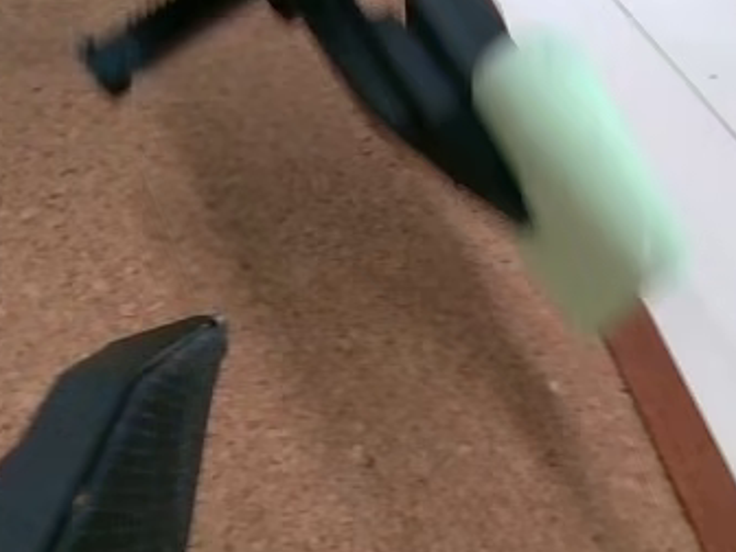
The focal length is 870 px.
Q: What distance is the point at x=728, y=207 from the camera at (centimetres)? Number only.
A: 29.3
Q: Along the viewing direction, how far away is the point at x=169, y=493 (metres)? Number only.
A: 0.083
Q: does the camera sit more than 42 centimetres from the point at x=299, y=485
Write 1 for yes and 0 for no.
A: 0
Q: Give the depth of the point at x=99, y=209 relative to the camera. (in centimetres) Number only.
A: 23.3
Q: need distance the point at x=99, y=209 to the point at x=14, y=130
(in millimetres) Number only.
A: 37
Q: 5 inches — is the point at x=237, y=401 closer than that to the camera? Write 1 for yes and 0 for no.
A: 0
